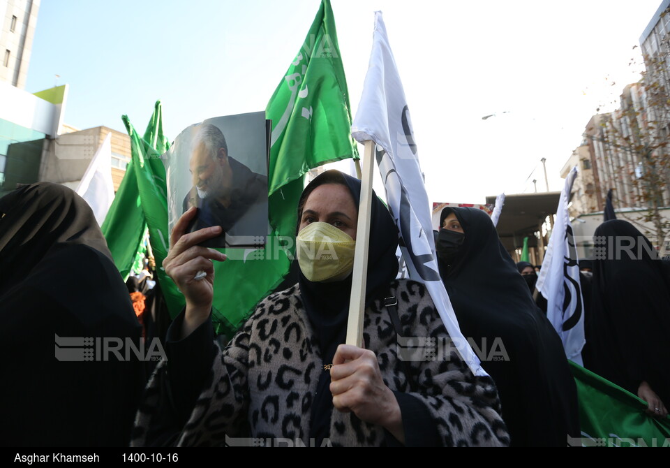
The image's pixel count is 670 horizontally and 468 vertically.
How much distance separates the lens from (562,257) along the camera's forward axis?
11.4 ft

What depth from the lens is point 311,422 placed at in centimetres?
146

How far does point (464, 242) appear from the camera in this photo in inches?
117

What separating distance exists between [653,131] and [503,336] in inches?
274

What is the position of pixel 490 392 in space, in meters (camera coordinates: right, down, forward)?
(0.52, 0.53, 1.41)

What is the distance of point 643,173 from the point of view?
7.28m

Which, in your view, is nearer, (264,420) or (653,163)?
(264,420)

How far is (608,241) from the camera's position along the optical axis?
359cm

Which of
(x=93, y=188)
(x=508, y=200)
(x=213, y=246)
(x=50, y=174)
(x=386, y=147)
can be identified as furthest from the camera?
(x=50, y=174)

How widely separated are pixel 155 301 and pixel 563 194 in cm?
391

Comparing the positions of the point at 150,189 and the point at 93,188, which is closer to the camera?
the point at 150,189

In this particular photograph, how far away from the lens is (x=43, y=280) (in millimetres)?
1681

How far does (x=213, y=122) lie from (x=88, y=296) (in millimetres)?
908

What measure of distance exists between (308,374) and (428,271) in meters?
0.59

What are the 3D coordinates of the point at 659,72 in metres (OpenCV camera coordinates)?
(5.38, -2.67, 7.02)

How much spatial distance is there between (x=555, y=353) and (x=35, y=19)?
4041 cm

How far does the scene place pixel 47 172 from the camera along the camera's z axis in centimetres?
2469

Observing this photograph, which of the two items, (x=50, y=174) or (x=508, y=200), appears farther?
(x=50, y=174)

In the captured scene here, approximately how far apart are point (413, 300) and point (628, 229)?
288 centimetres

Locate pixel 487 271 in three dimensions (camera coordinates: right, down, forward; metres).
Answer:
(1.01, 0.25, 2.81)

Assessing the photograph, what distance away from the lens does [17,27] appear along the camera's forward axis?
30000 millimetres

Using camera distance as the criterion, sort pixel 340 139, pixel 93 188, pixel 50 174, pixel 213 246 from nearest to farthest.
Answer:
pixel 213 246
pixel 340 139
pixel 93 188
pixel 50 174

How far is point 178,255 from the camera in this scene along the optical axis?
1.44 metres
